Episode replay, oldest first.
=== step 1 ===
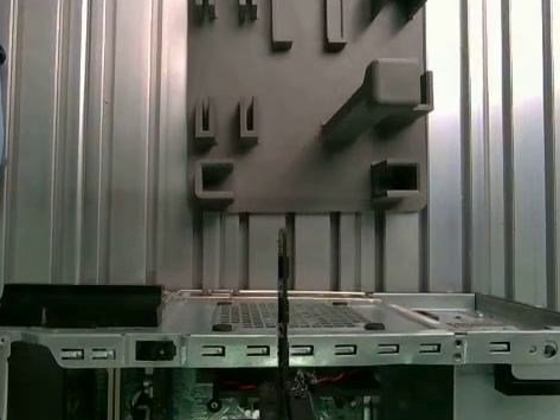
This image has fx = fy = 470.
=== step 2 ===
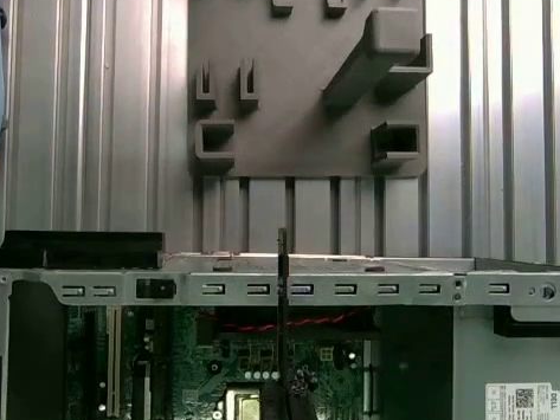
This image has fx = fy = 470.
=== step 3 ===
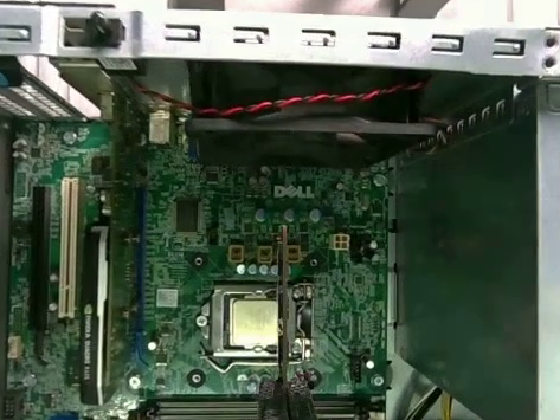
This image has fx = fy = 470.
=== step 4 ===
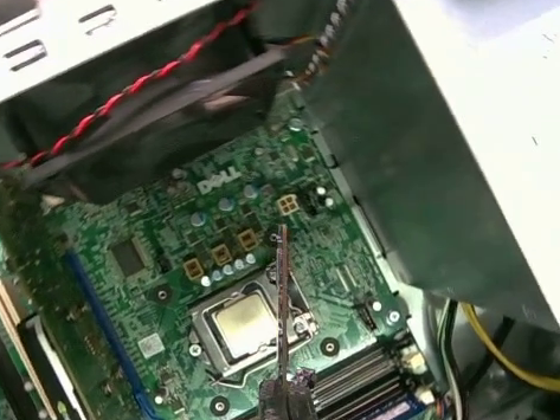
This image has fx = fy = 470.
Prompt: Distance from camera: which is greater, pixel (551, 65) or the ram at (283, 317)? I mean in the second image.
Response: The more distant is pixel (551, 65).

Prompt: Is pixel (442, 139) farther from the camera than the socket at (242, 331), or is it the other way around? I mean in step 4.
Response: The socket at (242, 331), by depth.

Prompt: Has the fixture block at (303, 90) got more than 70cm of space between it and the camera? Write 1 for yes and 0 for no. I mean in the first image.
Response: 0

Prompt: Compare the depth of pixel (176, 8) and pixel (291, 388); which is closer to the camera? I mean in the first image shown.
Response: Pixel (291, 388) is the nearer one.

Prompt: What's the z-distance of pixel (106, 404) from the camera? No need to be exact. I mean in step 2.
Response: It's about 36cm away.

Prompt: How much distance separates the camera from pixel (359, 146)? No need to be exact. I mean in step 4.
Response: It's roughly 25cm from the lens.

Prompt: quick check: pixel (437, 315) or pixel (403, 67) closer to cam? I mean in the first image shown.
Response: Pixel (403, 67), I think.

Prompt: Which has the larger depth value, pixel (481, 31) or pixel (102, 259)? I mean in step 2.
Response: That would be pixel (481, 31).

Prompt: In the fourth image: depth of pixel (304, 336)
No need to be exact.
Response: The depth is 28cm.

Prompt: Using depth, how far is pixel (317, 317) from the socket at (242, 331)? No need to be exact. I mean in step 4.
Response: Roughly 5cm in a straight line.

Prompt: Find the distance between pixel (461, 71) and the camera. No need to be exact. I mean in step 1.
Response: Pixel (461, 71) sits about 43cm away.

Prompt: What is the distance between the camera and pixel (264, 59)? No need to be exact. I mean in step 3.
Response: 15cm.

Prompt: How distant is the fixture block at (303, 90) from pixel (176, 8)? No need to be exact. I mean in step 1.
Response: ~13cm

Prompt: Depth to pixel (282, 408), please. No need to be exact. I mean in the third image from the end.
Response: The camera is 14cm from pixel (282, 408).

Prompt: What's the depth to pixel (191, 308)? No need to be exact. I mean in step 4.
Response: Estimated at 27cm.

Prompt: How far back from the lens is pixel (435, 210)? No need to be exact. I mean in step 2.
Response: Somewhere near 42cm.

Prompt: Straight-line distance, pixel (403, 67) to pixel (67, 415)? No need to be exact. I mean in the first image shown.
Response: They're about 36cm apart.

